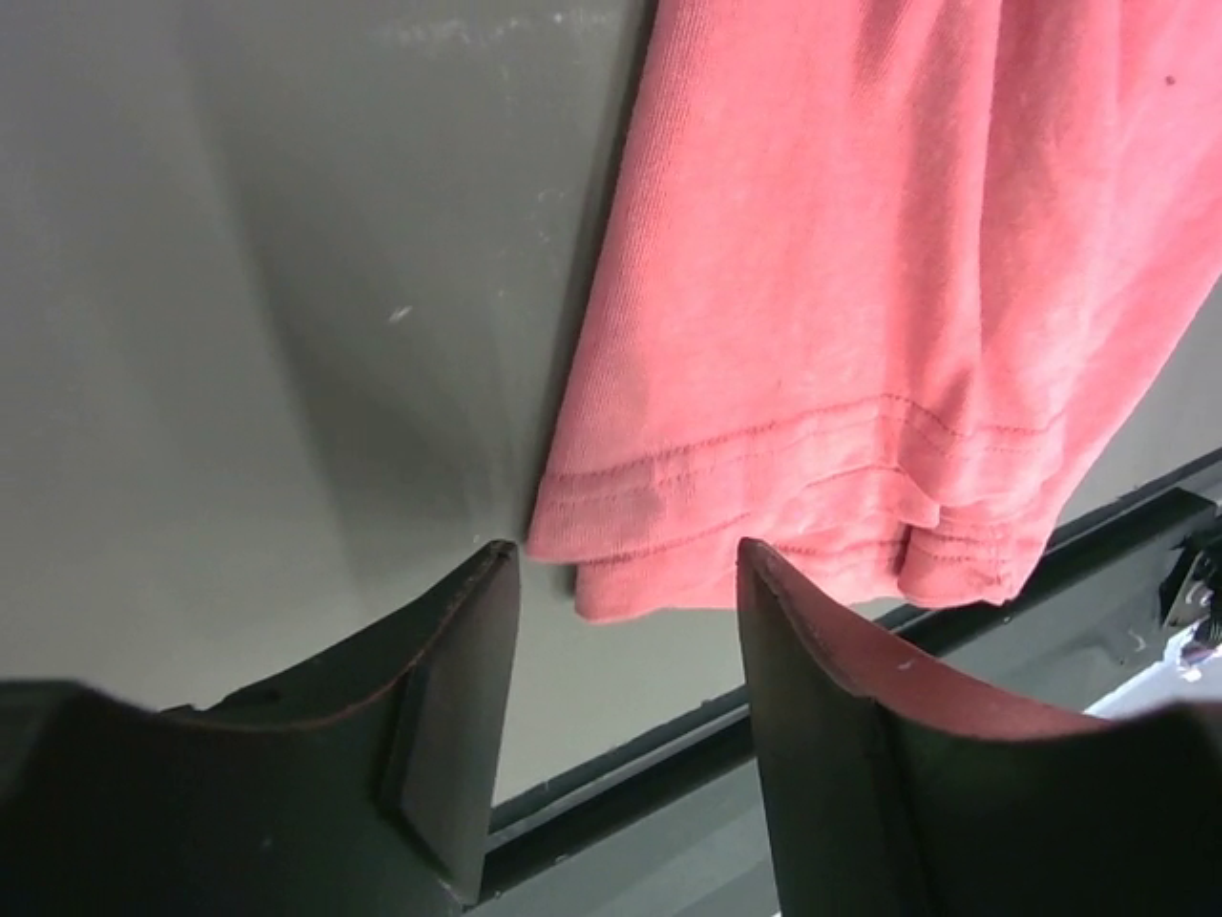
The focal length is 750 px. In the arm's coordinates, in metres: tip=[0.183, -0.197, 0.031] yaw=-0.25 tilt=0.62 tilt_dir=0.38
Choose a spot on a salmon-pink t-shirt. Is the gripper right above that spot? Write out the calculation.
Salmon-pink t-shirt: pixel (860, 287)
Going straight down, the gripper lands at: (590, 517)
Offset right in the image ≈ 0.066 m
Offset up in the image ≈ 0.042 m
Image right, in the arm's axes = (cos(yaw), sin(yaw)) = (cos(-0.25), sin(-0.25)) = (0.969, -0.247)
Image up, in the arm's axes = (-sin(yaw), cos(yaw)) = (0.247, 0.969)
Move = offset right × image right + offset up × image up = 0.066 × (0.969, -0.247) + 0.042 × (0.247, 0.969) = (0.074, 0.024) m
Goal = tip + move = (0.183, -0.197) + (0.074, 0.024) = (0.257, -0.173) m
Distance to move = √(0.074² + 0.024²) = 0.078 m
Lined up (within 0.02 m)? 0.078 ≥ 0.02, so no
